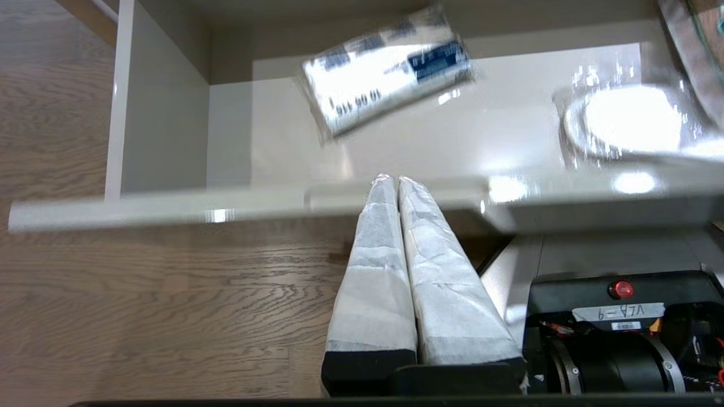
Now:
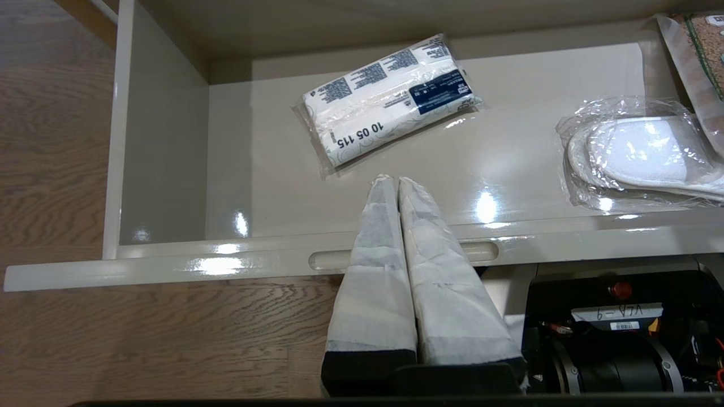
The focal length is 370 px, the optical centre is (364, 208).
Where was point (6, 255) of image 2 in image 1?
[7, 254]
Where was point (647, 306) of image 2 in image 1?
[649, 306]
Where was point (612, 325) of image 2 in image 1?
[613, 325]
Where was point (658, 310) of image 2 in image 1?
[660, 310]
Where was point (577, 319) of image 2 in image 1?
[578, 318]
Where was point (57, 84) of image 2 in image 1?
[58, 83]
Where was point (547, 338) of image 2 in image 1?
[548, 338]
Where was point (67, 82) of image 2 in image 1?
[67, 81]
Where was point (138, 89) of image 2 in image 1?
[140, 88]
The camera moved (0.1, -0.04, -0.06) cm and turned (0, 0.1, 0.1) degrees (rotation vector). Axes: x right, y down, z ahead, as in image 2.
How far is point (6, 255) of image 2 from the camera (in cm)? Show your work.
In image 1: (7, 254)
Lens distortion: small
With the camera's turn undone = (7, 254) rotated by (0, -0.1, -0.1) degrees = (6, 255)
Shift in x = 6 - 6 = 0 px, too small to triangulate
Estimated depth ≈ 92.3 cm
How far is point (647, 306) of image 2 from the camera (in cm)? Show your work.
In image 1: (649, 306)
Lens distortion: small
With the camera's turn undone = (649, 306) rotated by (0, -0.1, -0.1) degrees = (648, 305)
Shift in x = 648 - 647 = 1 px, too small to triangulate
Estimated depth ≈ 55.6 cm
